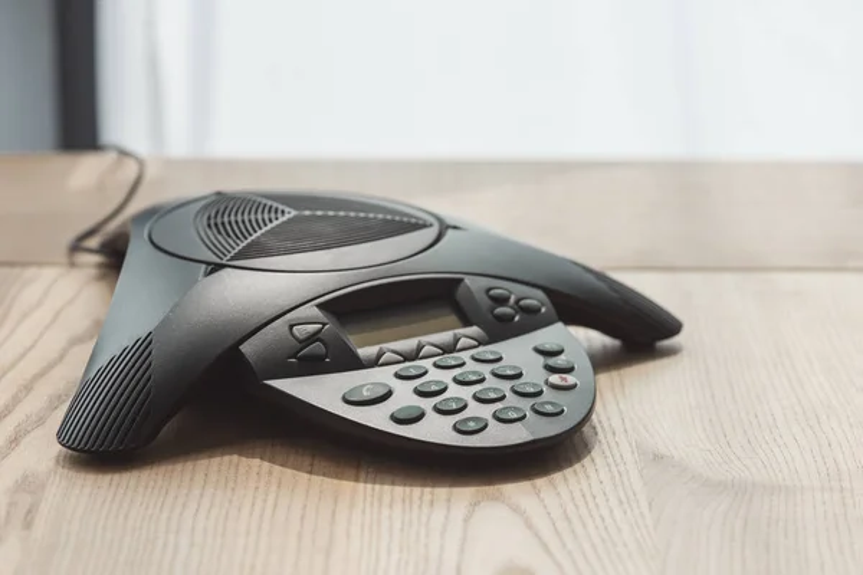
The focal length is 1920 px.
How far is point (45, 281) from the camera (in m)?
1.065
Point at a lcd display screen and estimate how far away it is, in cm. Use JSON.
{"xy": [400, 322], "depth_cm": 89.1}
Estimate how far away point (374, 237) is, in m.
0.939
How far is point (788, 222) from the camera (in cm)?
119.2
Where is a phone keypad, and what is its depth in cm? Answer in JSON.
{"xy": [481, 398], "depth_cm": 82.8}
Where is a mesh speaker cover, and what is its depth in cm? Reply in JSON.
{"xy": [292, 230], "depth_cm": 94.1}
